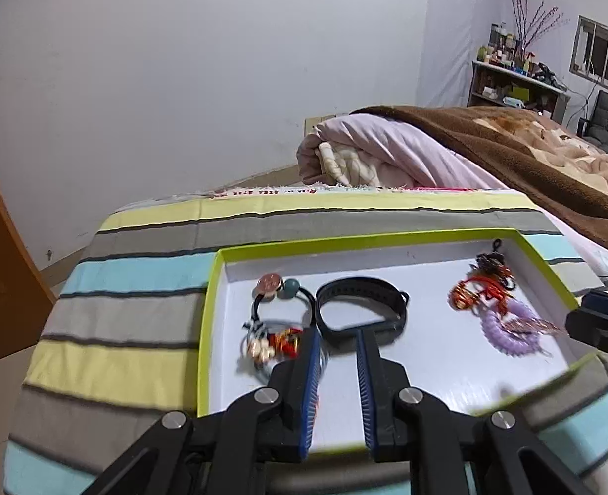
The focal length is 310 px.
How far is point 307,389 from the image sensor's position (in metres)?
0.08

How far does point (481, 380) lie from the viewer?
0.543ft

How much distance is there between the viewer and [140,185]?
1.03 metres

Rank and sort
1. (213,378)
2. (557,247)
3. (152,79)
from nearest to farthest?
1. (213,378)
2. (557,247)
3. (152,79)

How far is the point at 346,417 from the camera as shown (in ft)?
0.51

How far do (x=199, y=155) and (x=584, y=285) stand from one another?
3.979ft

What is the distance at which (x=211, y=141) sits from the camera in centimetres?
111.6

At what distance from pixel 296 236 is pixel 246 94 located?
101.5 cm

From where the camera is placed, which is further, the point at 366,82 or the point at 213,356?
the point at 366,82

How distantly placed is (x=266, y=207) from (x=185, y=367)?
0.636ft

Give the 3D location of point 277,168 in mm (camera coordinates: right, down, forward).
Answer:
(-124, -359, 1360)

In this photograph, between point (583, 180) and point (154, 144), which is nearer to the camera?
point (583, 180)

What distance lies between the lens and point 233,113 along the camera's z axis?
1100 millimetres

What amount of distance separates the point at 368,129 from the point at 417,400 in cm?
57.5

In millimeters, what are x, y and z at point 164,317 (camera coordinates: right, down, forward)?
(-110, 53, 216)

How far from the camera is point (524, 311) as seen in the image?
198 mm

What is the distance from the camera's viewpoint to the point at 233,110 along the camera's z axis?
42.96 inches
